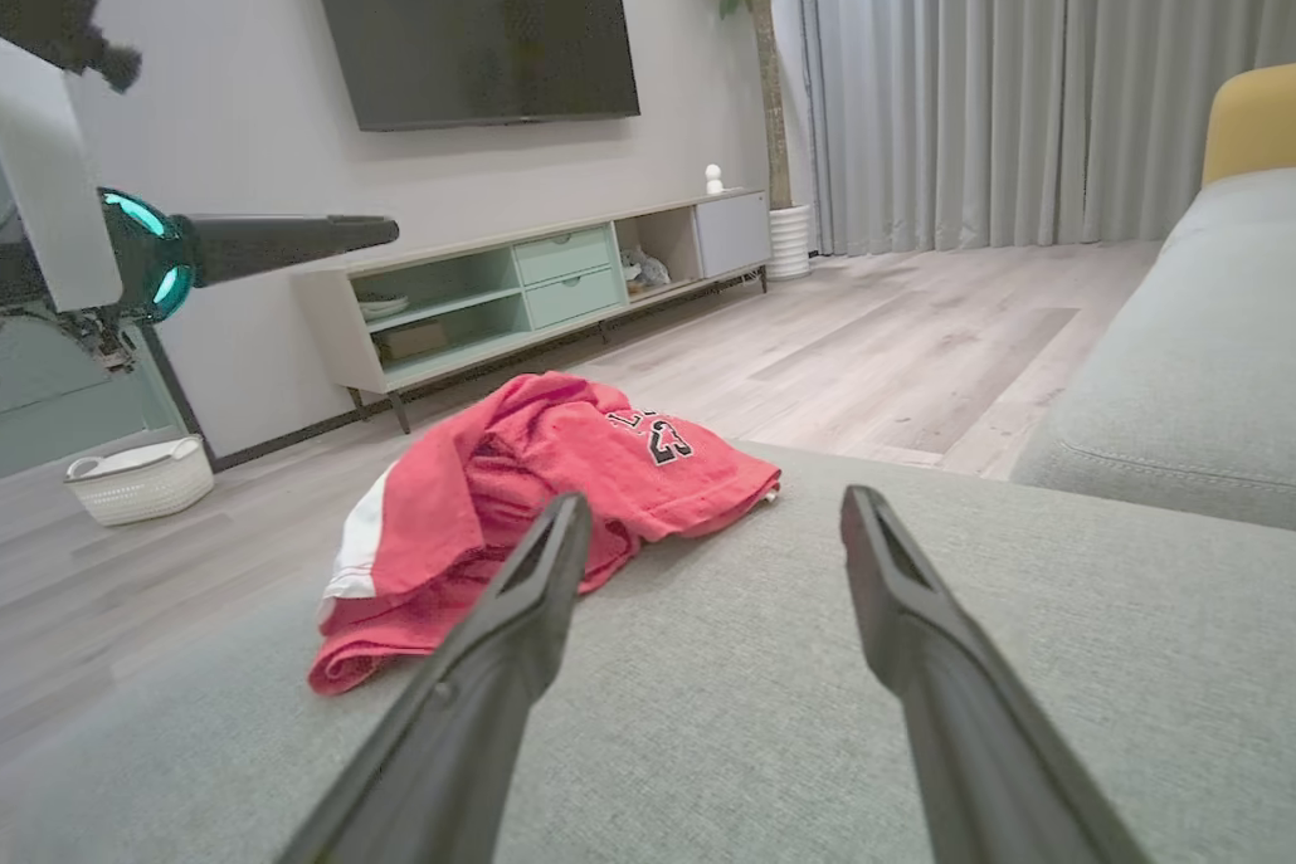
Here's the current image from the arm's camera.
The distance of the low cabinet seen at [529, 293] from the white basket seen at [140, 482] is about 121 cm.
To fit around the white basket seen at [140, 482], the fingers should spread 19 cm.
Ranking the low cabinet seen at [529, 293] and the white basket seen at [140, 482] by depth, the farther comes out as the low cabinet.
